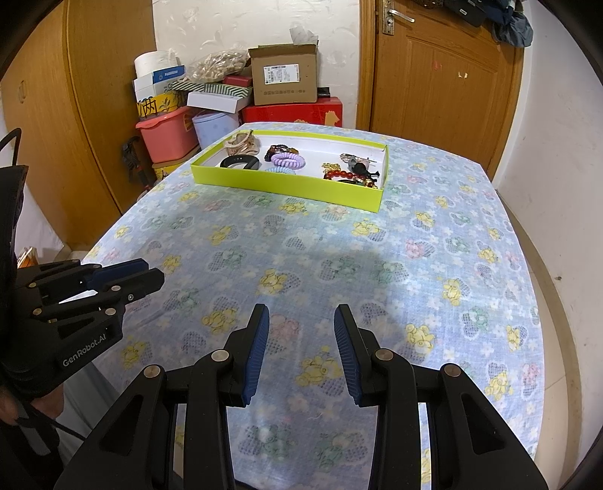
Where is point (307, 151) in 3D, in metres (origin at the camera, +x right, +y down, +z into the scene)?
(0.013, -0.177, 0.376)

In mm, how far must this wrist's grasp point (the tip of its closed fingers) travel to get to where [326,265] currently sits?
91

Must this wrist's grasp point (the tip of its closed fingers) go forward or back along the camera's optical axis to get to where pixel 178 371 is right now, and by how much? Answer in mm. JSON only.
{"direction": "back", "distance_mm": 60}

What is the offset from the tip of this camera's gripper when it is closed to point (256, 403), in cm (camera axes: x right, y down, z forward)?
(-3.1, 6.7, 0.4)

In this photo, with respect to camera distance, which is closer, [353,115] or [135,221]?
[135,221]

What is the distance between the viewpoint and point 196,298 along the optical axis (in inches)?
7.57

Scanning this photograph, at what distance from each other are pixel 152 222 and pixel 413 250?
32.6 cm

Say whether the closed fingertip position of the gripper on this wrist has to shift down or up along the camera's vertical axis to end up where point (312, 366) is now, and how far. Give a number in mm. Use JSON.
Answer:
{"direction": "down", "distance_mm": 45}

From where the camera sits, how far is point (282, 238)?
0.779 ft

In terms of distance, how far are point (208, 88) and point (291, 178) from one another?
71.5cm

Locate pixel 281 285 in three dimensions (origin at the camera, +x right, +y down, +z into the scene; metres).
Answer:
(-0.016, 0.028, 0.200)

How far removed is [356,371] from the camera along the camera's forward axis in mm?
72

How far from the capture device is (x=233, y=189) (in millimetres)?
307

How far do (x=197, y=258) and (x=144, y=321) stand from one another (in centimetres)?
8.5

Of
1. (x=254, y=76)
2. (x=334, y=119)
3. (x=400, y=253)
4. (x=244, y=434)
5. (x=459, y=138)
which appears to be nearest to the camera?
(x=244, y=434)

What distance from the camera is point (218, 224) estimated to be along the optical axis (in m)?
0.257

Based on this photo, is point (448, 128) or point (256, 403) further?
point (448, 128)

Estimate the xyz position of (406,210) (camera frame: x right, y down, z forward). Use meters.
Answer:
(0.132, -0.052, 0.265)

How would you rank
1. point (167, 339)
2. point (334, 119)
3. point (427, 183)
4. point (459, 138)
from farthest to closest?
point (459, 138), point (334, 119), point (427, 183), point (167, 339)

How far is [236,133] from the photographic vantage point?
37.8 cm

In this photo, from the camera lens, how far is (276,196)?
0.949 feet

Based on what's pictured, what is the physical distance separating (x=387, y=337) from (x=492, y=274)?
0.157 m

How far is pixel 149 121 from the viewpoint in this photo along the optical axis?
653 mm

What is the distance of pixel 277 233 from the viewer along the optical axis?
9.55 inches

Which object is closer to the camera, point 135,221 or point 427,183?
point 135,221

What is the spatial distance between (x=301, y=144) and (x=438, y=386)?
0.399 metres

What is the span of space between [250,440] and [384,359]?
11.4 cm
